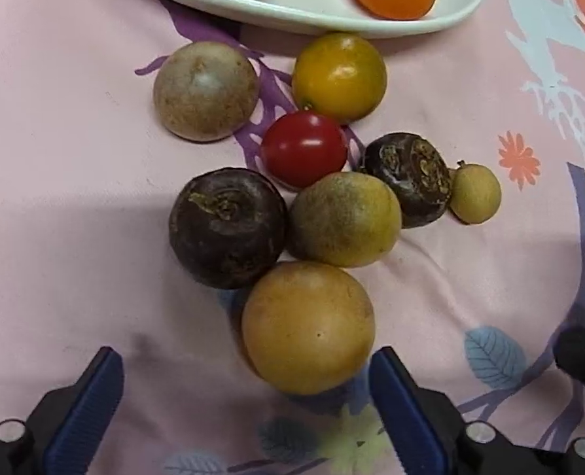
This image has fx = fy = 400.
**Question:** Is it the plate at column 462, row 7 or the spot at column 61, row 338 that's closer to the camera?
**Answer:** spot at column 61, row 338

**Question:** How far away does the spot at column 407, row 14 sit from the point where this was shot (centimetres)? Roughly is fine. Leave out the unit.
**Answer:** 18

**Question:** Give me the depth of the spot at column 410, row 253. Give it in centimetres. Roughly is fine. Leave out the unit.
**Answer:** 17

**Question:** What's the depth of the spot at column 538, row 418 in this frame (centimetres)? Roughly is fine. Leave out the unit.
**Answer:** 17

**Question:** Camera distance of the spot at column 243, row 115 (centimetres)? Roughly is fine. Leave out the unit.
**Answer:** 15

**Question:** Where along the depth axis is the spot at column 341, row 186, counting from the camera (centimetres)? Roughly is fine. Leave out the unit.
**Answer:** 13

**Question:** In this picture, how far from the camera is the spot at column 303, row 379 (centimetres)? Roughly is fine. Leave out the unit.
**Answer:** 12

